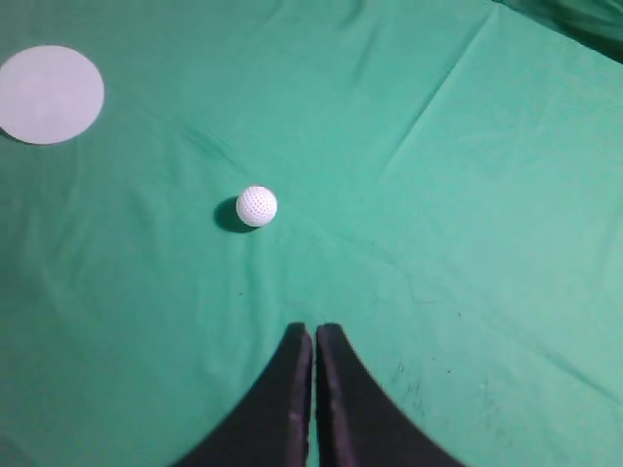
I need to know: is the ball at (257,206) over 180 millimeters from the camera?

Yes.

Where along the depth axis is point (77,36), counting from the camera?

581 millimeters.

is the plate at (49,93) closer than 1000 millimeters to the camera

Yes.

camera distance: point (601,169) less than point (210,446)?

No.

